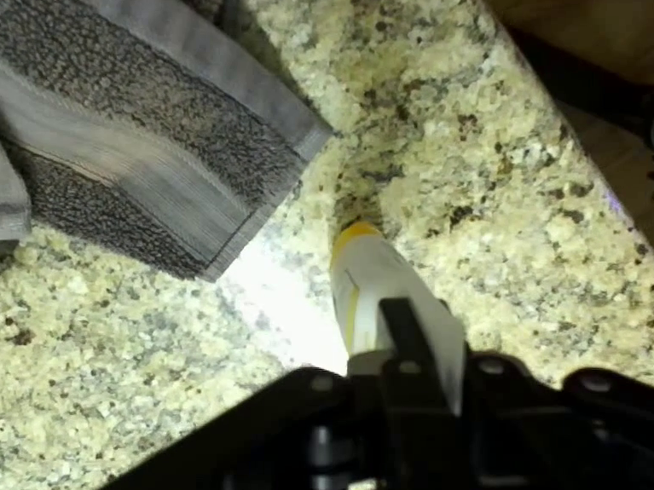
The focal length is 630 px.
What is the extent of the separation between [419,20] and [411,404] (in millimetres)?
221

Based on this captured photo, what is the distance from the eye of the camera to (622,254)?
0.313m

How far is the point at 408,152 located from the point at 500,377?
0.190 metres

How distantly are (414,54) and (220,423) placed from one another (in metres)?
0.225

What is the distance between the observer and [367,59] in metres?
0.290

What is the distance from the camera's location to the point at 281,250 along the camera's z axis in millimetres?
313

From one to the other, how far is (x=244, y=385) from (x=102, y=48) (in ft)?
0.610

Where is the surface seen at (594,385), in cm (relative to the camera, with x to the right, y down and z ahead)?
(5.1, 2.7, 12.0)

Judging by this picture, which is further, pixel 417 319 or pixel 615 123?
pixel 615 123

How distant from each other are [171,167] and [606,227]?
21.0 centimetres

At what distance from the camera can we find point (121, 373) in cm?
33.0

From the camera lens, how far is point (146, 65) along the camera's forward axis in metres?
0.234

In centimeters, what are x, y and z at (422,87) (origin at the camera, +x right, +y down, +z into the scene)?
(4.4, -7.3, 29.3)

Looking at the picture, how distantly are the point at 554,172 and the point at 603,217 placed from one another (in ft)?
0.111

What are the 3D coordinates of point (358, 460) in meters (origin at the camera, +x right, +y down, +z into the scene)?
(0.006, 0.043, 0.124)

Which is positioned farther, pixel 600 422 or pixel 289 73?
pixel 289 73

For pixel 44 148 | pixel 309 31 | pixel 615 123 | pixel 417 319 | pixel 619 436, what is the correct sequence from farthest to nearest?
pixel 615 123, pixel 309 31, pixel 44 148, pixel 417 319, pixel 619 436

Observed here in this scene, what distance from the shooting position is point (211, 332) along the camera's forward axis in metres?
0.324

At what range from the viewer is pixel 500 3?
1093mm

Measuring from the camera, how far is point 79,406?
33.5 centimetres

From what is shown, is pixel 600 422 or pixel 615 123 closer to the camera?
pixel 600 422

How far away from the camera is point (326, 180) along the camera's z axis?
0.304 meters

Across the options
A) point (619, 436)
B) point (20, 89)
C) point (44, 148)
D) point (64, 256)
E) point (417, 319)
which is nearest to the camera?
point (619, 436)
